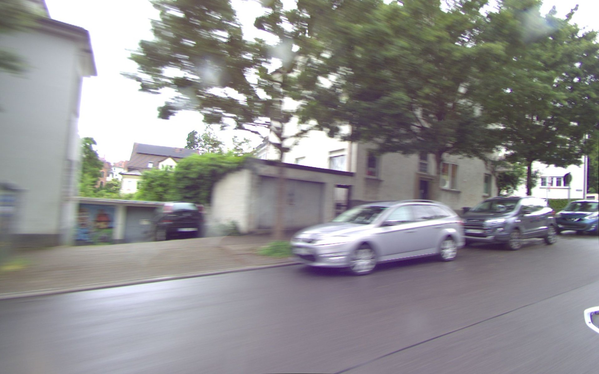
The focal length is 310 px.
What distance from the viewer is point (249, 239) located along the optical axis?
32.7ft

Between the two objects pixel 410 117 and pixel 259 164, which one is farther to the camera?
pixel 259 164

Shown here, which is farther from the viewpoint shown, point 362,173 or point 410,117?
point 362,173

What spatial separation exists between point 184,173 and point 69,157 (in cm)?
590

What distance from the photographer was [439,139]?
11973 millimetres

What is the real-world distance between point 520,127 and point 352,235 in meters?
13.8

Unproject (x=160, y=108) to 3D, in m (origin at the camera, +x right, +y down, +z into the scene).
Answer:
(-3.63, -1.98, 7.88)

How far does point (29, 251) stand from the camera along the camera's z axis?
7.58 meters

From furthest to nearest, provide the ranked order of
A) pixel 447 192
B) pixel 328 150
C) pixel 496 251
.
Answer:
pixel 447 192
pixel 328 150
pixel 496 251

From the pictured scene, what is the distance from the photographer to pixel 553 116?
1414 centimetres

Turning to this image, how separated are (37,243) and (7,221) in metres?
2.57

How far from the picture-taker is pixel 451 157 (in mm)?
18462

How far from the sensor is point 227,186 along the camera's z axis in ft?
42.5

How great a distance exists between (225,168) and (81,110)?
567 centimetres

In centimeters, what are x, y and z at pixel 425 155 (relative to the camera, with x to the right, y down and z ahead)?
(708, -183, 1756)

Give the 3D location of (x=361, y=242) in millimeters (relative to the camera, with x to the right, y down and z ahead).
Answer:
(1217, 1055, 6273)

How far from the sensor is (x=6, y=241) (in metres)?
6.32

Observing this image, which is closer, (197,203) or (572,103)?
(197,203)

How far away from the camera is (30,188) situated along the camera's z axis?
8411 millimetres

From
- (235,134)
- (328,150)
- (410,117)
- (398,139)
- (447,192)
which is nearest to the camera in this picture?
(410,117)

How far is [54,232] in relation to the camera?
8.68m

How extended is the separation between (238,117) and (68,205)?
6681 mm

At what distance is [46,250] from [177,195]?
23.0 ft
